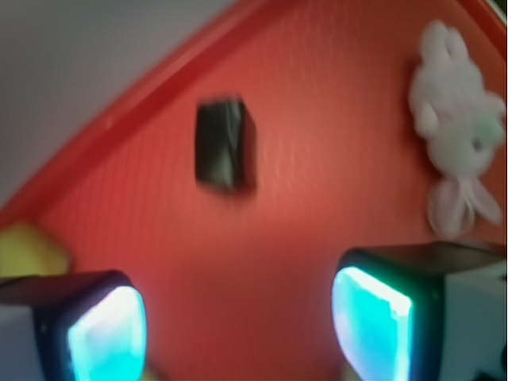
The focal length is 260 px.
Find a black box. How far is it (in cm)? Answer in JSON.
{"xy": [225, 145], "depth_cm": 11.1}
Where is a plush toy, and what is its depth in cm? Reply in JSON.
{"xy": [456, 132], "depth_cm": 12.0}
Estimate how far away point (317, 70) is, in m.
0.156
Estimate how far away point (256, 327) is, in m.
0.153
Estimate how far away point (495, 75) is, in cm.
14.6
